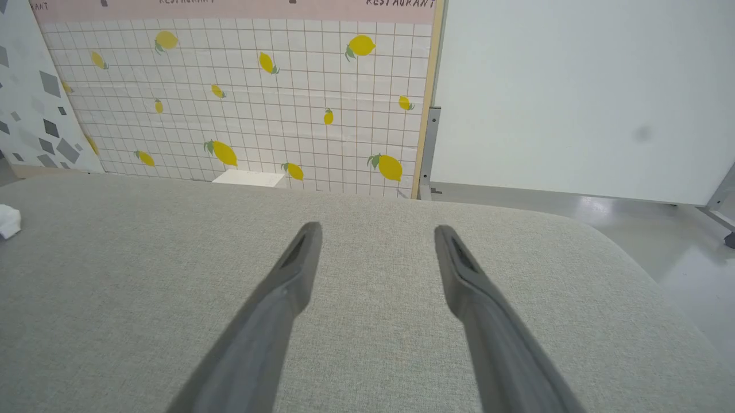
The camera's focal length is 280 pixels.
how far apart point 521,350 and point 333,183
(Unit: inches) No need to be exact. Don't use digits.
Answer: Thirty-eight inches
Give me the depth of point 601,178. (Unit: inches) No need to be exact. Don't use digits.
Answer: Forty inches
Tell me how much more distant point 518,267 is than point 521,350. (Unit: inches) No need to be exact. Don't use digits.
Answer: Ten inches
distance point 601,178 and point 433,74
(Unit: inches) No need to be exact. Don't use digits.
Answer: Thirty-one inches
